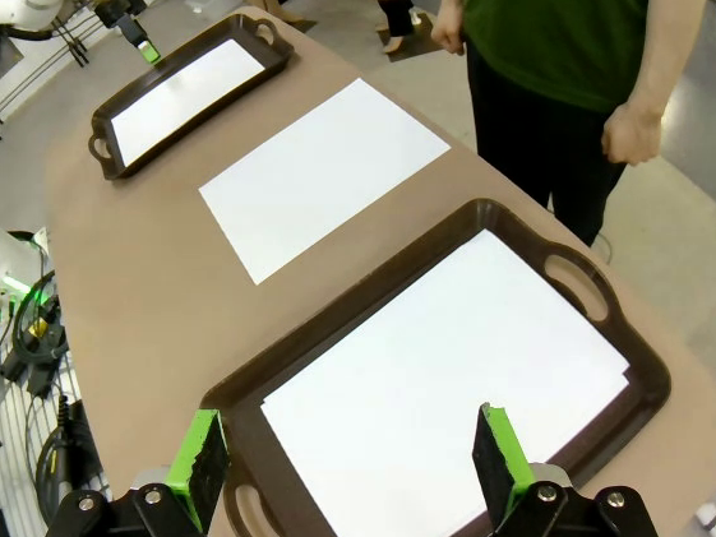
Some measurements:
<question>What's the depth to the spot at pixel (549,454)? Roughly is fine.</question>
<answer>around 355 mm</answer>
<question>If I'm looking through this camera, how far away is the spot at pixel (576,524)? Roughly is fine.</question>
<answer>around 82 mm</answer>
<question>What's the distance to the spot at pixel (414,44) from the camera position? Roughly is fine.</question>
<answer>around 2059 mm</answer>
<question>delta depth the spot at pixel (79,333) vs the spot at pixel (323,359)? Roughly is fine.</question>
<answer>around 122 mm</answer>
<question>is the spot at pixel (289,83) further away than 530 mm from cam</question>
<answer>yes</answer>
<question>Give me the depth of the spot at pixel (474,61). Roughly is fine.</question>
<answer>around 768 mm</answer>
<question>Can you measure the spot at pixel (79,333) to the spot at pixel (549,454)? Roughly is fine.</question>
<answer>around 616 mm</answer>
